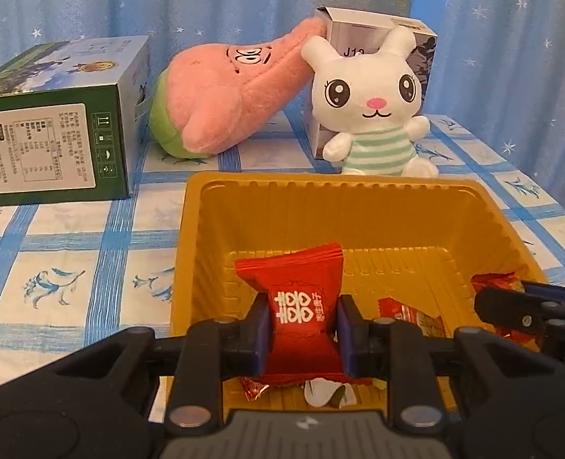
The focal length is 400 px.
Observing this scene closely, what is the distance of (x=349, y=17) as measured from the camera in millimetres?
425

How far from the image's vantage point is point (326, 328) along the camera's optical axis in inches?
5.56

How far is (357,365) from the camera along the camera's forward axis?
9.8 cm

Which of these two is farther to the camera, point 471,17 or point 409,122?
point 471,17

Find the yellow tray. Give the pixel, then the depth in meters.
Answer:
(476, 212), 0.345 meters

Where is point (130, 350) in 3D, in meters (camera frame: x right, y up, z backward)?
(-0.036, -0.028, -0.085)

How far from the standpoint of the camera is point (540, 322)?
14.0 centimetres

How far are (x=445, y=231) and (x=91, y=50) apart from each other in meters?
0.50

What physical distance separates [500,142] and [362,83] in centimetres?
52.1

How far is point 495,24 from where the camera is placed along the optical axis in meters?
0.59

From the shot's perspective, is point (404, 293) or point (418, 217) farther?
point (418, 217)

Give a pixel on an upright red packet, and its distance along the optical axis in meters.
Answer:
[298, 296], 0.150 meters

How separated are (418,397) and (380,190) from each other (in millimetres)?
290

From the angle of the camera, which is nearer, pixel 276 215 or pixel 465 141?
pixel 276 215

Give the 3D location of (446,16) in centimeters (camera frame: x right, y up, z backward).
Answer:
(30.2, 39.7, -61.4)

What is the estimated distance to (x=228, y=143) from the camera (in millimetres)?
446

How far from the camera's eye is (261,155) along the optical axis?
0.51 m

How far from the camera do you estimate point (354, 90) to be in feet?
1.27

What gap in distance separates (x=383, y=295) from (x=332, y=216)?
83 mm
